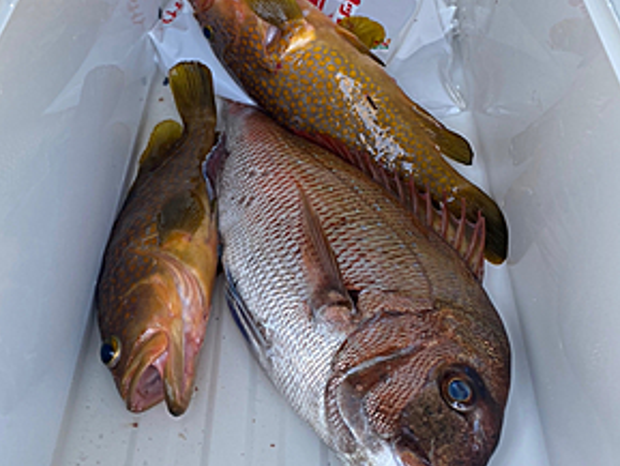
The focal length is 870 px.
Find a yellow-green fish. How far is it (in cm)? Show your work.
Location: (161, 256)
Endpoints: (140, 411), (192, 63)
Apparent size = sqrt((192 - 140)**2 + (411 - 63)**2) = 352 px
Physical size ~ 31.4 cm
Distance from the camera = focal length * physical size / apparent size = 870 * 31.4 / 352 = 77.6 cm
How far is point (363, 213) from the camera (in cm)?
76.7
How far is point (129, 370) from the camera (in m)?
0.725
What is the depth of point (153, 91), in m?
1.079
